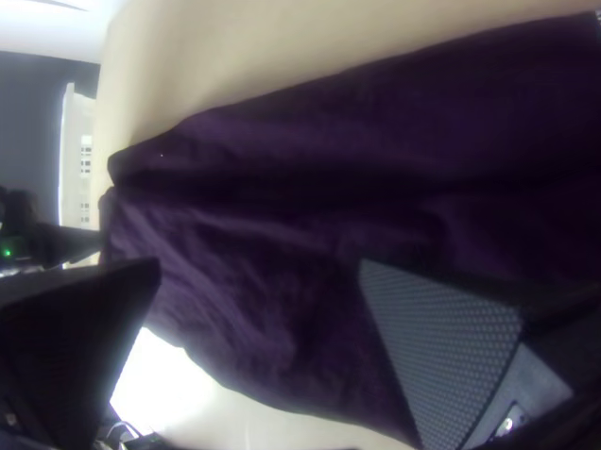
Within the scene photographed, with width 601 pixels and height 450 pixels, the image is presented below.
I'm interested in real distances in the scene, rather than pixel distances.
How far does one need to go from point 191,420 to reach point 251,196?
28.0cm

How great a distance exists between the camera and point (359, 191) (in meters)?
0.136

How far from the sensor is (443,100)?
0.112 meters

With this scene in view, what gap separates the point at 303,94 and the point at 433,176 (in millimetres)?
83

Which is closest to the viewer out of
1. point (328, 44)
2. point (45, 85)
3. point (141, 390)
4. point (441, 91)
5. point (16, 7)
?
point (441, 91)

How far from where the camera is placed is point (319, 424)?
185 mm

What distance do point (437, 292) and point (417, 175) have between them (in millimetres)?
60

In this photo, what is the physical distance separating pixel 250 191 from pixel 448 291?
0.130m

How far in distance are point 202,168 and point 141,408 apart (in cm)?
42.7

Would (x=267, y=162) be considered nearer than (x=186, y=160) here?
Yes

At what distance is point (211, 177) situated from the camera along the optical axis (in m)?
0.191

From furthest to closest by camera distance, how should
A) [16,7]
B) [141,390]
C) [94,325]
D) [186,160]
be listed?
[16,7] > [141,390] > [186,160] > [94,325]

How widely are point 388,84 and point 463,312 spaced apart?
105 millimetres

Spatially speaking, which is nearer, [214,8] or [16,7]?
[214,8]

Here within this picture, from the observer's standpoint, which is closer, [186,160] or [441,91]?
[441,91]

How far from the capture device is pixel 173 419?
328 mm

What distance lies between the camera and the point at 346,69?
6.20 inches

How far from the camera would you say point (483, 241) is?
96 millimetres

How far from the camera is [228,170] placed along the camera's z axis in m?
0.181

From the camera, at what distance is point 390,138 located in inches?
4.72

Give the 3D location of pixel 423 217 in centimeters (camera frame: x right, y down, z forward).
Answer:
(4.5, -0.2, 11.3)

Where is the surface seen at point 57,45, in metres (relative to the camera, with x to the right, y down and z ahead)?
(-0.950, -0.686, 0.860)

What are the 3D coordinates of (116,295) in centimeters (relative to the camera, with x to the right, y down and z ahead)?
(-4.7, 2.0, 7.4)
